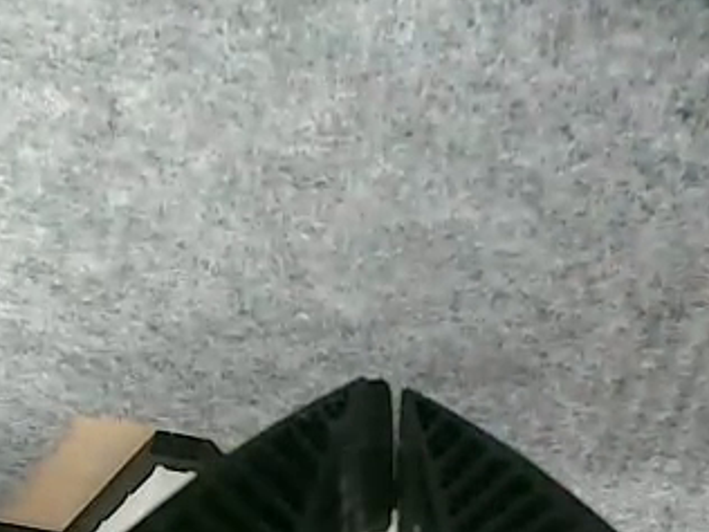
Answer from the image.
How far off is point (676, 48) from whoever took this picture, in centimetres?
15.5 cm.

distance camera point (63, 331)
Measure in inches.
8.9 in.

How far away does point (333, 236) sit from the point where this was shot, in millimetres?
194 mm.

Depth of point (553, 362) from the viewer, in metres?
0.205 m.

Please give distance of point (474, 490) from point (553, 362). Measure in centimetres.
9.7 cm.

